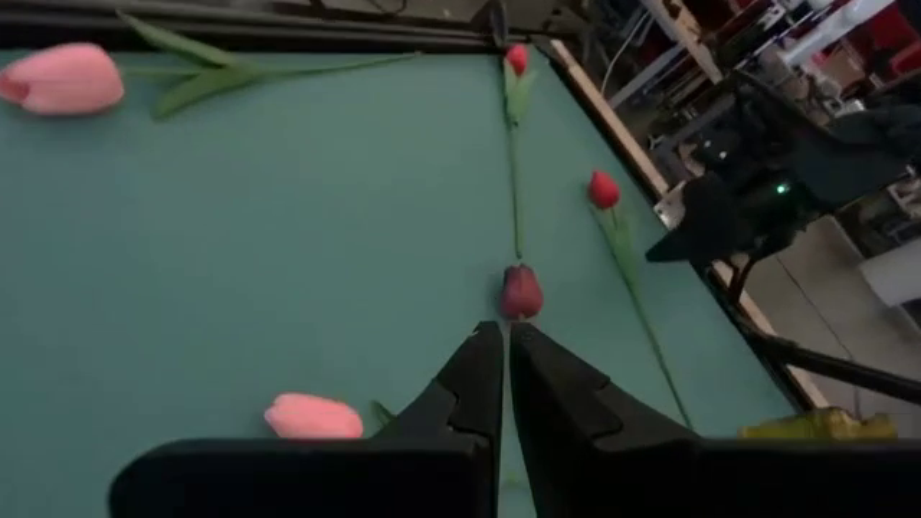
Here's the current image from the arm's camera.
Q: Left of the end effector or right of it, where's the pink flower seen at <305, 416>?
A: left
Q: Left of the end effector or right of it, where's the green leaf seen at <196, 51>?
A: left
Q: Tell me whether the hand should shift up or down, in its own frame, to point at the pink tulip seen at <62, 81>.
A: up
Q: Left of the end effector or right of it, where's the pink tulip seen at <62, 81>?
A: left
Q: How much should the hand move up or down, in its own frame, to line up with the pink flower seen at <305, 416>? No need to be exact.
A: down 9 centimeters
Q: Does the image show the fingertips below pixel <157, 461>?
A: no
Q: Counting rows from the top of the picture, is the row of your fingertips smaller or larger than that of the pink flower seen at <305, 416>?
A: smaller
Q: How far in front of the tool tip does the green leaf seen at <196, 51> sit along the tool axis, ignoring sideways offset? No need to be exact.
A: 22 centimeters
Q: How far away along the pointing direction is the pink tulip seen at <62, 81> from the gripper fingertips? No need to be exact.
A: 15 centimeters
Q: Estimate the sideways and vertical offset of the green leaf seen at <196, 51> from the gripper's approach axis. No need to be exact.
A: left 18 centimeters; up 8 centimeters
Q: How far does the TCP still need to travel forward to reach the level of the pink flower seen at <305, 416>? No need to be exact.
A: 9 centimeters
